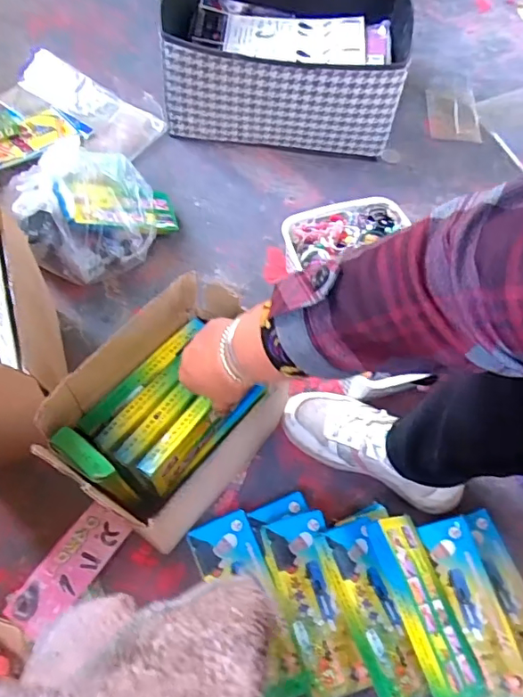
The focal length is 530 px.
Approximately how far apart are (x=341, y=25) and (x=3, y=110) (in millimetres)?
703

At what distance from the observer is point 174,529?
640mm

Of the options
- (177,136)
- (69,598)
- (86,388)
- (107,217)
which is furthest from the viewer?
(177,136)

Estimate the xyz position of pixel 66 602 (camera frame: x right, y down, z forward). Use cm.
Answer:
(-21.6, 28.0, 58.8)

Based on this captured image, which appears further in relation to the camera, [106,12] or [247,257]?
[106,12]

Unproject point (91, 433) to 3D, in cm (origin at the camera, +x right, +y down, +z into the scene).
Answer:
(-17.7, 8.8, 54.9)

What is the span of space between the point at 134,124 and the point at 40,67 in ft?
0.807

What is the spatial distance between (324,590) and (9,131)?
0.925 m

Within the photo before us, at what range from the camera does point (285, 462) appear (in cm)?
71.0

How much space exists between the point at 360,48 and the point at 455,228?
922mm

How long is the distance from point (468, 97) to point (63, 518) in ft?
3.689

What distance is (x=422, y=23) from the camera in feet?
4.263

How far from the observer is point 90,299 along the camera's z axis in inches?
32.11

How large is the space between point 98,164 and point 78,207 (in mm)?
76

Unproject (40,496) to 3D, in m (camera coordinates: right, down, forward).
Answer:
(-0.268, 0.178, 0.641)

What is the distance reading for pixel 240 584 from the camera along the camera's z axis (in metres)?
0.198

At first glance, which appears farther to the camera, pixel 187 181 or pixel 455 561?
pixel 187 181

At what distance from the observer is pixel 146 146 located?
0.991 m

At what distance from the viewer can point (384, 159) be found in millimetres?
1009

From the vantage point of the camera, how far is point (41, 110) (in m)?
1.012

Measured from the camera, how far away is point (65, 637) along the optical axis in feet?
0.664

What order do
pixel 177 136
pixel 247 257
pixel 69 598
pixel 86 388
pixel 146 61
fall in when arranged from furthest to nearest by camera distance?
pixel 146 61, pixel 177 136, pixel 247 257, pixel 69 598, pixel 86 388

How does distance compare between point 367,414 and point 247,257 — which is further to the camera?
point 247,257
